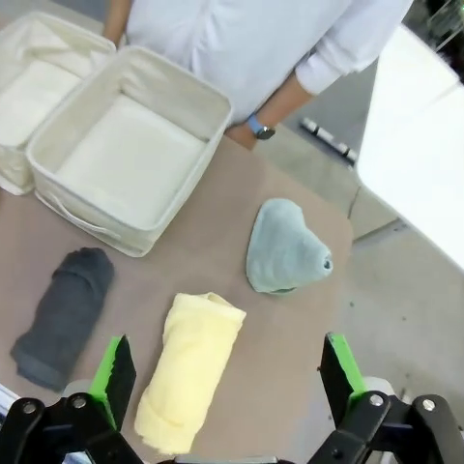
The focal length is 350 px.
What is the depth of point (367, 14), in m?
0.505
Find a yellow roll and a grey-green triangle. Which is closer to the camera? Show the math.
Yellow roll: pixel (188, 367), depth ≈ 45.5 cm
Grey-green triangle: pixel (284, 249), depth ≈ 51.5 cm
Compare the depths: 45.5 < 51.5
Closer to the camera: yellow roll
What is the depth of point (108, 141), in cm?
58.6
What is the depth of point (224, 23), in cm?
50.6
